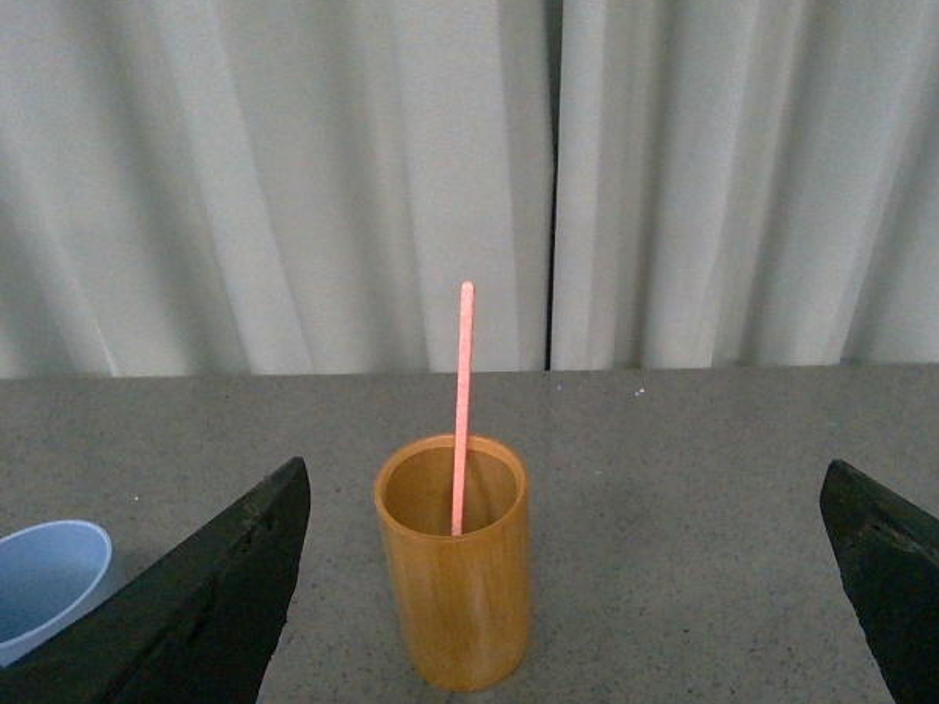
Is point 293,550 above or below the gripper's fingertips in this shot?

below

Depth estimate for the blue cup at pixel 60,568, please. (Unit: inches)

approximately 14.0 inches

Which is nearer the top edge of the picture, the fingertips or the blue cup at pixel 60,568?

the fingertips

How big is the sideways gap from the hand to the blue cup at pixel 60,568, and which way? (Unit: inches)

left by 10.4 inches

